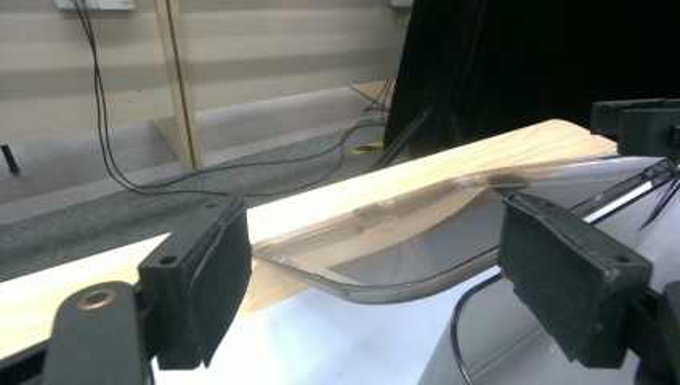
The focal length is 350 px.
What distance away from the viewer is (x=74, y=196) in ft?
3.903

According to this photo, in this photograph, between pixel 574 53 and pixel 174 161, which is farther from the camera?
pixel 174 161

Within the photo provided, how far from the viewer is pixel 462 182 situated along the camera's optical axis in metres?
0.347

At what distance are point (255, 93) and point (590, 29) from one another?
1.139 metres

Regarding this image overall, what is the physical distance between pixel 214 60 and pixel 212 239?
1.272 meters

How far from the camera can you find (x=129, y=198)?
3.979 ft

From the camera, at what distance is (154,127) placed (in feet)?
5.131

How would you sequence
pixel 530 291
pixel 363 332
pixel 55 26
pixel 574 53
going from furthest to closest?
pixel 574 53
pixel 55 26
pixel 363 332
pixel 530 291

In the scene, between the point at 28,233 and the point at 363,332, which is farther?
the point at 28,233

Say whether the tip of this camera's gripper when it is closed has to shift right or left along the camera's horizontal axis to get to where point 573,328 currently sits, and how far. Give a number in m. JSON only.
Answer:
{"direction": "right", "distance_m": 0.037}

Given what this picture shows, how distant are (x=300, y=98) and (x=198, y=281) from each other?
2.038 metres

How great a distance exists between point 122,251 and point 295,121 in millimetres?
1644

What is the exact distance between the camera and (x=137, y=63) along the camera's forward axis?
1.041 meters

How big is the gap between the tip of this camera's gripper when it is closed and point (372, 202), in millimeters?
199

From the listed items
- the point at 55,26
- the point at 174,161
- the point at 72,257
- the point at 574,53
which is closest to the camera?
the point at 55,26

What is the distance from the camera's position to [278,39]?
4.211ft

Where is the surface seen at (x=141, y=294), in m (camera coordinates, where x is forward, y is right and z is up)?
(0.068, -0.039, -0.020)

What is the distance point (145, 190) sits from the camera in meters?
1.252

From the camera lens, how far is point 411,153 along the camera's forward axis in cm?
153.0

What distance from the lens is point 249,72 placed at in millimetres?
1294

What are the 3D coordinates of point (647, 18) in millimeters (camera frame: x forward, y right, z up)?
(937, 828, 472)

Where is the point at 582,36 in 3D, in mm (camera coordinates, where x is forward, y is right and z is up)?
(1065, 747, 484)

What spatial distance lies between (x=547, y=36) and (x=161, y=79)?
4.177 ft

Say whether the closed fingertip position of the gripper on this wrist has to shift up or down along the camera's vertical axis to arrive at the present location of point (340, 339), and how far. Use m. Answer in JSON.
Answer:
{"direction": "down", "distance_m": 0.068}

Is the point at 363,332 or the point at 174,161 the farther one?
the point at 174,161

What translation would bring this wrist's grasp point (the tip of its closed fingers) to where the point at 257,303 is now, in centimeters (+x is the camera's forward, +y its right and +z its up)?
(8.1, -5.6, -5.5)

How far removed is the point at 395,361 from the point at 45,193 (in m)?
1.449
